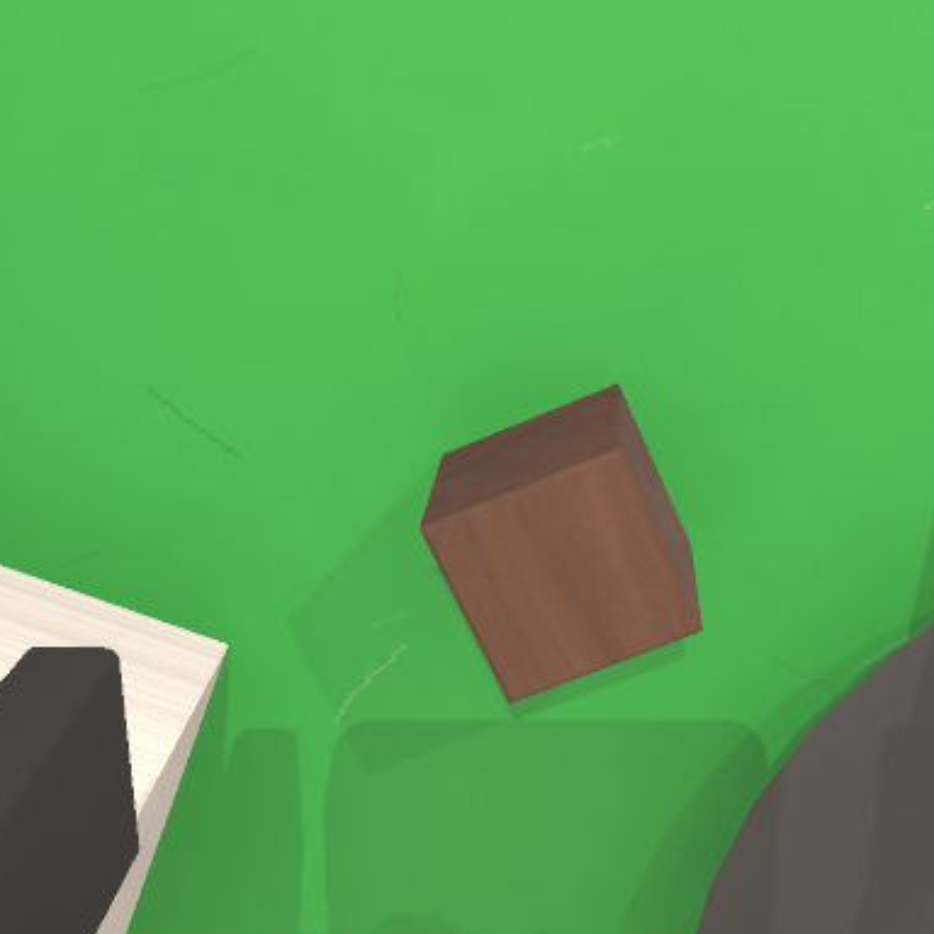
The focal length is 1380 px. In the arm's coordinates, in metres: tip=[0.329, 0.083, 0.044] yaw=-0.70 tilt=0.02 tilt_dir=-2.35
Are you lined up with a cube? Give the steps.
Cube: at (563, 546)
Where the gripper would land: (602, 502)
Error right in the picture ≈ -0.005 m
Error up in the picture ≈ -0.006 m
Picture right, in the arm's axes = (cos(yaw), sin(yaw)) = (cos(-0.70), sin(-0.70)) = (0.765, -0.644)
Picture up, in the arm's axes = (-sin(yaw), cos(yaw)) = (0.644, 0.765)
Move = error right × picture right + error up × picture up = -0.005 × (0.765, -0.644) + (-0.006) × (0.644, 0.765) = (-0.008, -0.001) m
Target = tip + move = (0.329, 0.083) + (-0.008, -0.001) = (0.321, 0.082) m
Distance to move = √((-0.008)² + (-0.001)²) = 0.008 m
Lined up (within 0.02 m)? 0.008 < 0.02, so yes
